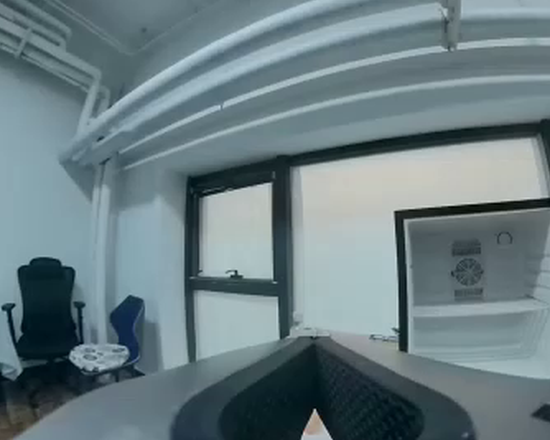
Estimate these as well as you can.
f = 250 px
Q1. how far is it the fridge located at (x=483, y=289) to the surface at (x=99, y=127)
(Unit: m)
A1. 2.266 m

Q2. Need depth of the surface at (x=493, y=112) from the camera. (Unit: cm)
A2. 91.6 cm

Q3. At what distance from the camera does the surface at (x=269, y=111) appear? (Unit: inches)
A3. 57.4 in

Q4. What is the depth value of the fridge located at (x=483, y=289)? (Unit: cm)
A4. 57.2 cm

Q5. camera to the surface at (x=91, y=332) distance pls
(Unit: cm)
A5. 192.2 cm

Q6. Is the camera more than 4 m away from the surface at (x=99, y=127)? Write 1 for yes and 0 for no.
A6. 0

